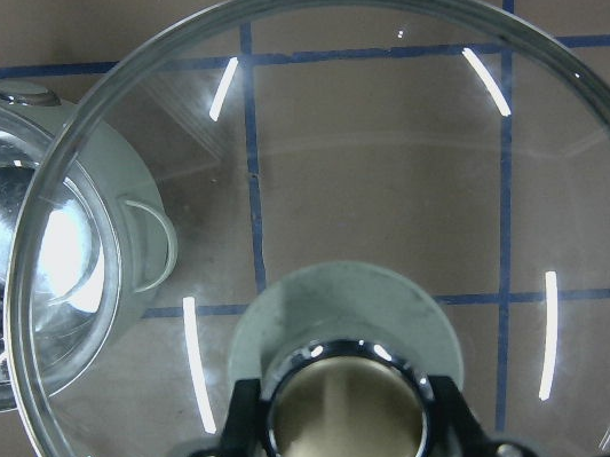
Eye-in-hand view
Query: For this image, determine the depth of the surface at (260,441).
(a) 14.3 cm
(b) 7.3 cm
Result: a
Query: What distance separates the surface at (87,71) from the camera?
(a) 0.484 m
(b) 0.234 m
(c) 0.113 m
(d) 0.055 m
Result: a
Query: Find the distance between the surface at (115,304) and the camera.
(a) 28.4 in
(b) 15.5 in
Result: b
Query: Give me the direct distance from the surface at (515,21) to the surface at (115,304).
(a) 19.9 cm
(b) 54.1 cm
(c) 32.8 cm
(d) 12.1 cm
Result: c
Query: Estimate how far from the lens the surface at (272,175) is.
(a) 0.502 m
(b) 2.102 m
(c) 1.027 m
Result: a
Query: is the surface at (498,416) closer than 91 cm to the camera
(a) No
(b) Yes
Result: b
